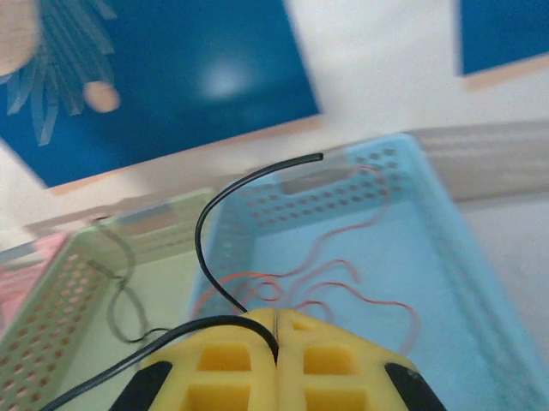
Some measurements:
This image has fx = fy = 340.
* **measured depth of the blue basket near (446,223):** 245 mm
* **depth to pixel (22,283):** 506 mm
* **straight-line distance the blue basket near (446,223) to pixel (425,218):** 80 mm
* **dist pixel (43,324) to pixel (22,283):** 194 mm
